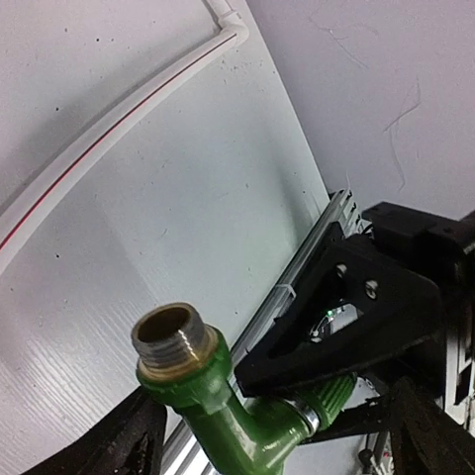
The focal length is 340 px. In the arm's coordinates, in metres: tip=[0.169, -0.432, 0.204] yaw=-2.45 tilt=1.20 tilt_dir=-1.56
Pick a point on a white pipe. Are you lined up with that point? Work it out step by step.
White pipe: pixel (13, 228)
Spot straight below the gripper: (45, 354)
Gap right in the picture ≈ -0.043 m
Gap up in the picture ≈ 0.081 m
Picture right, in the arm's axes = (cos(yaw), sin(yaw)) = (cos(-2.45), sin(-2.45)) = (-0.770, -0.638)
Picture up, in the arm's axes = (-sin(yaw), cos(yaw)) = (0.638, -0.770)
Move = gap right × picture right + gap up × picture up = -0.043 × (-0.770, -0.638) + 0.081 × (0.638, -0.770) = (0.085, -0.035) m
Goal = tip + move = (0.169, -0.432) + (0.085, -0.035) = (0.254, -0.467) m
Length of the move = √(0.085² + (-0.035)²) = 0.092 m
Lined up (within 0.02 m)? 0.092 ≥ 0.02, so no
